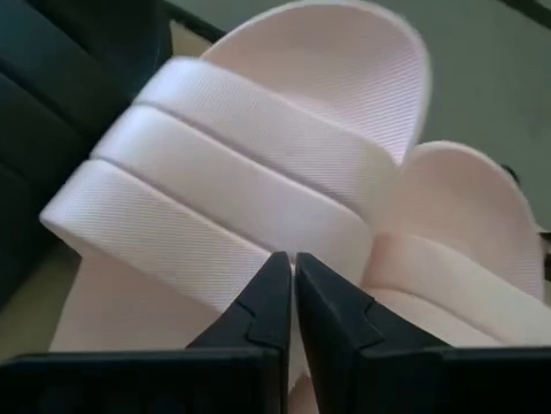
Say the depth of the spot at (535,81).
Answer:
Depth: 138.0 cm.
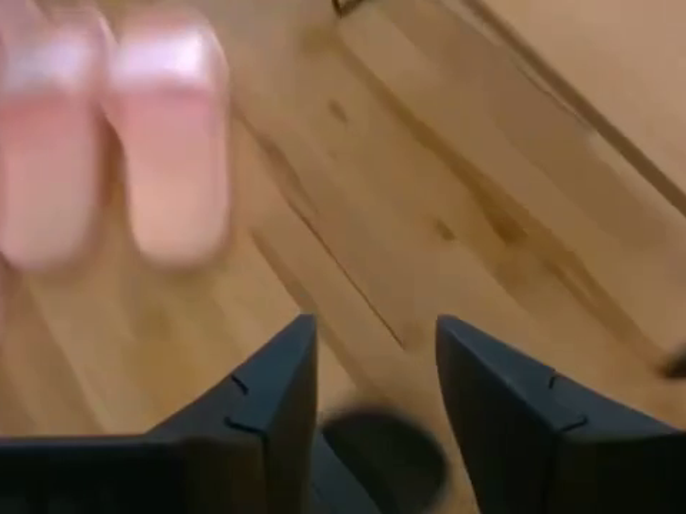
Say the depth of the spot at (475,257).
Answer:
Depth: 36.1 cm.
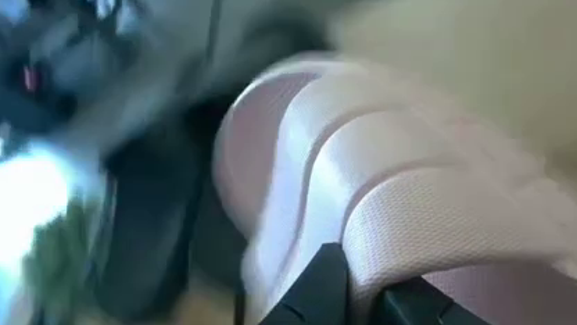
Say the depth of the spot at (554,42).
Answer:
Depth: 42.5 cm.
